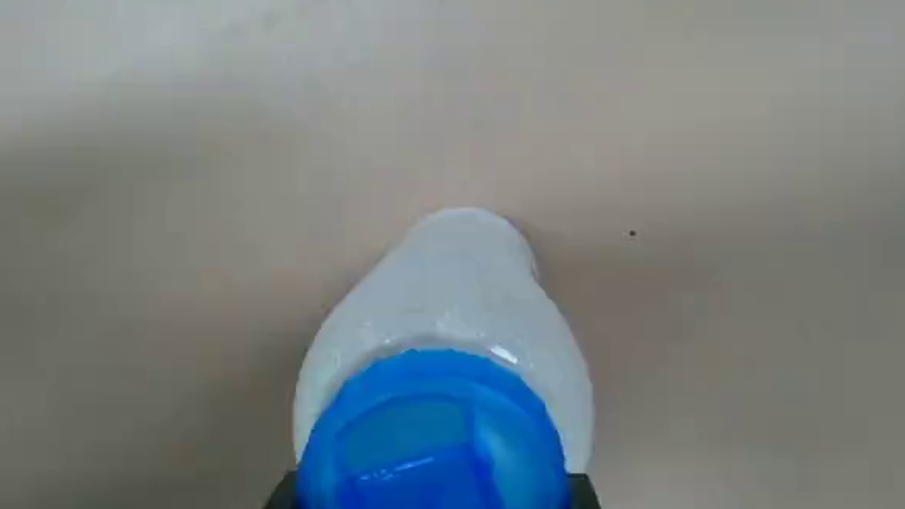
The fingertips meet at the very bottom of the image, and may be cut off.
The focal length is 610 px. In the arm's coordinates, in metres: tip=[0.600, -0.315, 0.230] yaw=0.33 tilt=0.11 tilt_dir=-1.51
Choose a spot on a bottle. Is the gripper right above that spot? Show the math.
Bottle: at (444, 394)
Spot straight below the gripper: (441, 497)
Gap right in the image ~ 0.003 m
Gap up in the image ~ 0.035 m
Image right, in the arm's axes = (cos(yaw), sin(yaw)) = (cos(0.33), sin(0.33)) = (0.946, 0.324)
Image up, in the arm's axes = (-sin(yaw), cos(yaw)) = (-0.324, 0.946)
Move = gap right * image right + gap up * image up = 0.003 * (0.946, 0.324) + 0.035 * (-0.324, 0.946) = (-0.009, 0.034) m
Goal = tip + move = (0.600, -0.315) + (-0.009, 0.034) = (0.591, -0.281) m
Distance to move = sqrt((-0.009)**2 + 0.034**2) = 0.035 m
Lined up (within 0.02 m)? 0.035 >= 0.02, so no
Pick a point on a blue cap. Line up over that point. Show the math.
Blue cap: at (433, 478)
Spot straight below the gripper: (441, 497)
Gap right in the image ~ 0.001 m
Gap up in the image ~ 0.020 m
Image right, in the arm's axes = (cos(yaw), sin(yaw)) = (cos(0.33), sin(0.33)) = (0.946, 0.324)
Image up, in the arm's axes = (-sin(yaw), cos(yaw)) = (-0.324, 0.946)
Move = gap right * image right + gap up * image up = 0.001 * (0.946, 0.324) + 0.020 * (-0.324, 0.946) = (-0.006, 0.019) m
Goal = tip + move = (0.600, -0.315) + (-0.006, 0.019) = (0.594, -0.296) m
Distance to move = sqrt((-0.006)**2 + 0.019**2) = 0.01992 m
Lined up to begin with (within 0.02 m)? 0.01992 < 0.02, so yes
